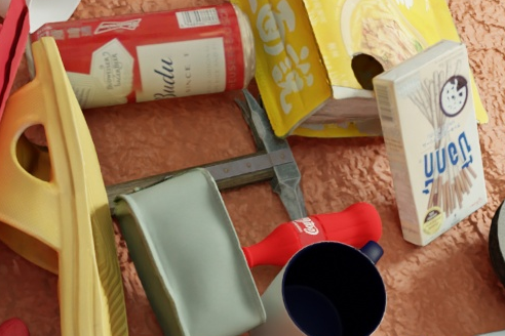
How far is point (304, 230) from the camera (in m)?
0.716
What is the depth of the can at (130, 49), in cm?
73.0
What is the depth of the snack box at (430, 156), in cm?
77.0
